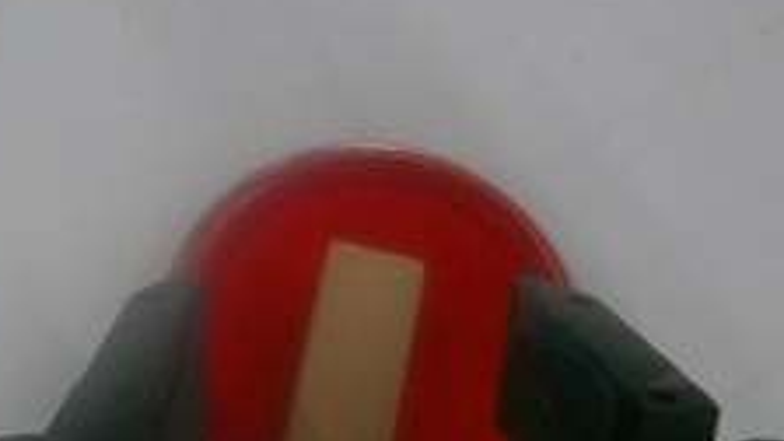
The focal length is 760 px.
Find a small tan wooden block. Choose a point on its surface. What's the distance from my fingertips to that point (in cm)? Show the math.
Where the fingertips would meet: at (356, 359), depth ≈ 11.2 cm
Small tan wooden block: at (355, 355), depth ≈ 11.3 cm
Ahead = object depth − fingertip depth = 11.3 − 11.2 = 0.1 cm
Right of the fingertips ≈ 0.0 cm
Down from the fingertips ≈ -0.1 cm
Total distance = √(ahead² + right² + down²) = √(0.1² + 0.0² + (-0.1)²) = 0.1 cm
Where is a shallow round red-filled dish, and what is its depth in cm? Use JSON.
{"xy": [397, 201], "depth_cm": 14.7}
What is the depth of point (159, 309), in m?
0.10
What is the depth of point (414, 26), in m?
0.17
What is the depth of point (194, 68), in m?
0.17
